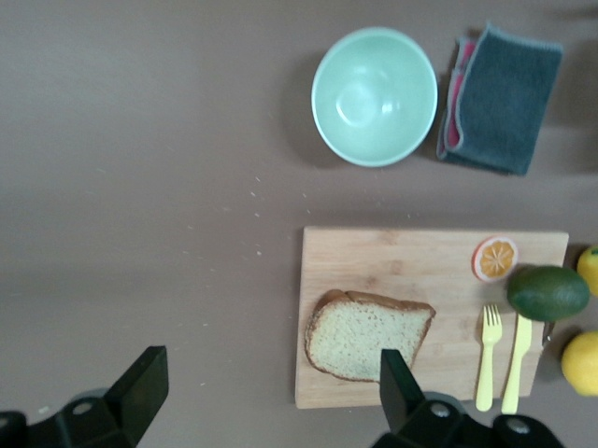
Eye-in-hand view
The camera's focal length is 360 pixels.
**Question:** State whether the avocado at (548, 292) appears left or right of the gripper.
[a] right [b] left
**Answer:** a

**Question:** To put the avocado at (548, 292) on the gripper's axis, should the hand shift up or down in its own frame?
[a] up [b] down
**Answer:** b

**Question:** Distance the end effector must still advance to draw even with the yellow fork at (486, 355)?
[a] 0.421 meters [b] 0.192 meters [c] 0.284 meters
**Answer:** c

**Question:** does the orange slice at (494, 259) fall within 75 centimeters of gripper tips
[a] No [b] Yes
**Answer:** b

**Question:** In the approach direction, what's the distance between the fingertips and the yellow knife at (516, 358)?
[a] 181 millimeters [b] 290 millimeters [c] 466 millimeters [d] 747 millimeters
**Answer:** b

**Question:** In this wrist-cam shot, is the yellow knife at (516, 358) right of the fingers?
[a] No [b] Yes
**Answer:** b

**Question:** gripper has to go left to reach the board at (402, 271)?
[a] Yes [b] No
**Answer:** b

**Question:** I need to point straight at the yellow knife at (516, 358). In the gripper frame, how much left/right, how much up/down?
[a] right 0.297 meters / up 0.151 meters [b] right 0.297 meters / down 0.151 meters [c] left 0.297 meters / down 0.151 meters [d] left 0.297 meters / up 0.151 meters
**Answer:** b

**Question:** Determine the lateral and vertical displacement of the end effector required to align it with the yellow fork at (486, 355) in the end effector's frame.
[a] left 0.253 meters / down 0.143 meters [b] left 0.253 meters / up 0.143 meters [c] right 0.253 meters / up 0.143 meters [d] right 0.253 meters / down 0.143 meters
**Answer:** d

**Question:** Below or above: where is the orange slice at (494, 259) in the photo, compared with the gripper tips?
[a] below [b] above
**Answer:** b

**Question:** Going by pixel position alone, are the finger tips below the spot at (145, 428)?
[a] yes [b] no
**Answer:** b

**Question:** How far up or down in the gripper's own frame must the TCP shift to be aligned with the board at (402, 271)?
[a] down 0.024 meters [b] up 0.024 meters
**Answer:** a

